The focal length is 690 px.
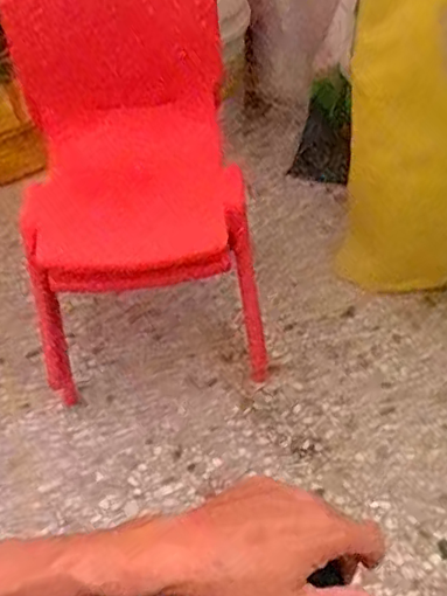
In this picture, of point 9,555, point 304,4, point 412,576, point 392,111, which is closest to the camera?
point 9,555

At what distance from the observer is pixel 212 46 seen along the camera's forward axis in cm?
96.5

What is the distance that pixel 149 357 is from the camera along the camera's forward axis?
3.928ft

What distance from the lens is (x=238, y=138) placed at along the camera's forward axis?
1.546 meters

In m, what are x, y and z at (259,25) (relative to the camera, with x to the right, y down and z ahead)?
(0.076, -0.562, 1.480)

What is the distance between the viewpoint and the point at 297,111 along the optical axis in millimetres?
1462

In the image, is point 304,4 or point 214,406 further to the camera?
point 304,4

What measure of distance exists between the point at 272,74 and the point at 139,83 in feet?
2.096

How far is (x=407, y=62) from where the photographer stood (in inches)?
40.10

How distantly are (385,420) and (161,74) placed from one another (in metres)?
0.600

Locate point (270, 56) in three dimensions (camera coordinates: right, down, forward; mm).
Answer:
(99, -506, 1501)

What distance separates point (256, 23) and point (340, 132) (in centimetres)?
29.3

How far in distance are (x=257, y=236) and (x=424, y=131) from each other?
1.369 ft

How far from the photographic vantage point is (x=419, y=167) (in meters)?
1.139

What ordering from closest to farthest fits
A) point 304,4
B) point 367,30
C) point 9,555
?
point 9,555
point 367,30
point 304,4

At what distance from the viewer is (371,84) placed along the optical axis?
1075 mm

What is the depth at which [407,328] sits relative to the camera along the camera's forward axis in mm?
1166

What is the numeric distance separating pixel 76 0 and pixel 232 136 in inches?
28.61

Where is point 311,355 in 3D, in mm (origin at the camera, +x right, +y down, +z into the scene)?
(147, 97, 1151)

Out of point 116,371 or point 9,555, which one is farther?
point 116,371

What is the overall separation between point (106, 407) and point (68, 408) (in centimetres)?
6.3

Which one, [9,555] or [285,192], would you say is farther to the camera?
[285,192]

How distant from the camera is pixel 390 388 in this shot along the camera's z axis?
1.094m
